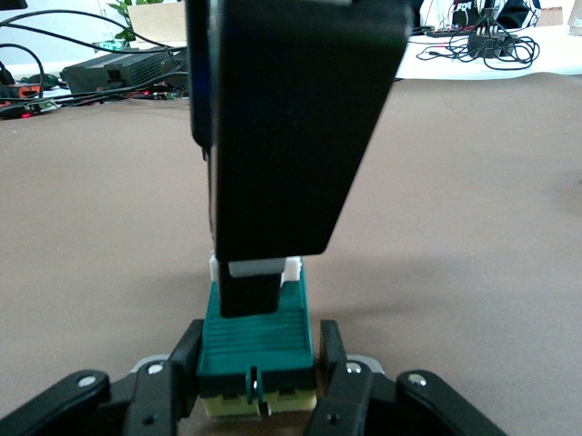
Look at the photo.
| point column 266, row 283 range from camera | 4.8 inches |
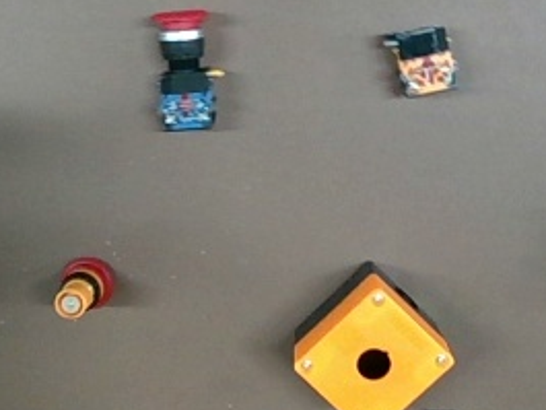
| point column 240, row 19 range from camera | 21.0 inches |
